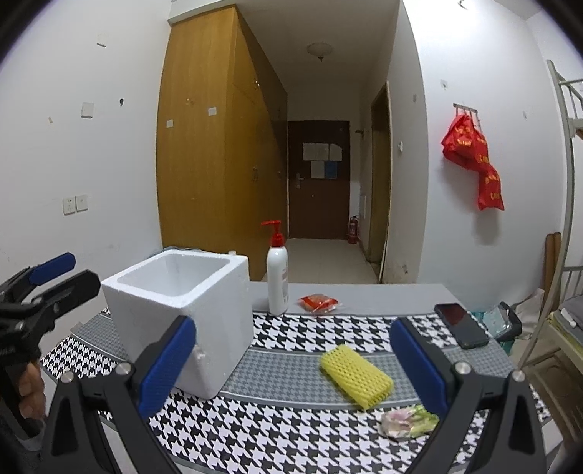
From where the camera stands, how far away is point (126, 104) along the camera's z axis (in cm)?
106.7

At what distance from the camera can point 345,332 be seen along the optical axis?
1.365ft

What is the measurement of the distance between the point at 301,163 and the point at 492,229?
10.196 feet

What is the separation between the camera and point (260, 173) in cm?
232.3

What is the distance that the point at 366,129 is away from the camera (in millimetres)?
2909

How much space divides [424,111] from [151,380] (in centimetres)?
159.1

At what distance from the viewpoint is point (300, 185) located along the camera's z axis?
3.885 metres

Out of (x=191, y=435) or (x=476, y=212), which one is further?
(x=476, y=212)

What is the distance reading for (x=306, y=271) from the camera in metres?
2.691

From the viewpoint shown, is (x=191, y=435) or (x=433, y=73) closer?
(x=191, y=435)

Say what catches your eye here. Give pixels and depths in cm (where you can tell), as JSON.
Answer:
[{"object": "white pump bottle", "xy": [277, 275], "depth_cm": 46.2}, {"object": "table", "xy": [388, 296], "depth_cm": 54.6}, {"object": "black phone", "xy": [461, 324], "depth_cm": 37.3}, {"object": "red packet", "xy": [317, 303], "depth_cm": 49.2}, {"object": "small pink-green soft packet", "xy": [407, 421], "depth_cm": 18.5}, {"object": "yellow foam net sleeve", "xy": [355, 375]}]

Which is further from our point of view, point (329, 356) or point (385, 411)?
point (329, 356)

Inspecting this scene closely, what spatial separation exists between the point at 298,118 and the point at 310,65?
1.186 m

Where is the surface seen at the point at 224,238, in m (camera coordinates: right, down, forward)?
(-0.460, 0.011, 1.575)

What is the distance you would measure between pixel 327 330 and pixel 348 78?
11.567ft

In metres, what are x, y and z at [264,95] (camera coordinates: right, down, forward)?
(-0.290, -1.524, 2.202)

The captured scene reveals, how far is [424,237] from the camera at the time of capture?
1.267m

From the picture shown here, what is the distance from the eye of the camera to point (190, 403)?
24.4 cm
